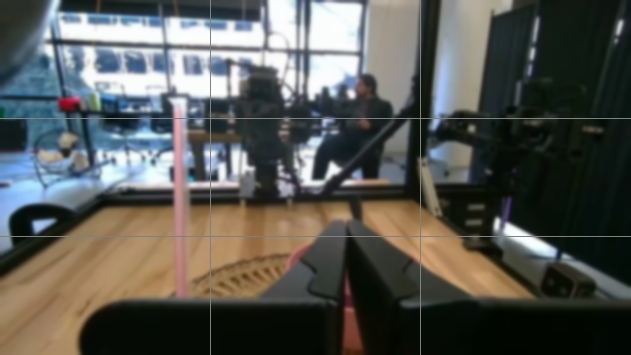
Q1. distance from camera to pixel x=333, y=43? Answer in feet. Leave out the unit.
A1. 13.2

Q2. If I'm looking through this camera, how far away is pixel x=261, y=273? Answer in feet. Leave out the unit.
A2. 1.5

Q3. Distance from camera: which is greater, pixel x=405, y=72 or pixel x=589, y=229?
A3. pixel x=405, y=72

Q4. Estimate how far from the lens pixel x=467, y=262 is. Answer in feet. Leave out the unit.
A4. 1.7

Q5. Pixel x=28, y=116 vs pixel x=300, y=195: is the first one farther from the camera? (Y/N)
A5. Y.

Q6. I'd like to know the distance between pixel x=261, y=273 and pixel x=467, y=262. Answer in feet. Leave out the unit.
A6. 1.1

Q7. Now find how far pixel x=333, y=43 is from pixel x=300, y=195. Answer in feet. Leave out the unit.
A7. 12.2

